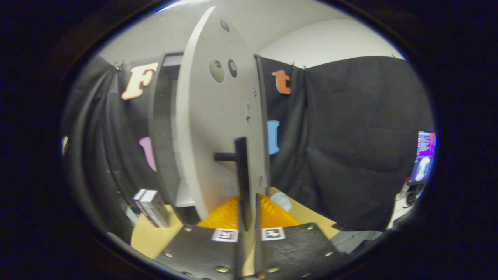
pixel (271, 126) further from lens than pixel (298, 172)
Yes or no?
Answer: No
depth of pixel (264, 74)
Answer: 0.903 m
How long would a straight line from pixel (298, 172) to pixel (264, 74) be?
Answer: 1.092 m
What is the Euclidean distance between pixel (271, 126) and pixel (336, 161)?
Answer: 0.642 m
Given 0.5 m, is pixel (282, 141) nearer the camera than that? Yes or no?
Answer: No
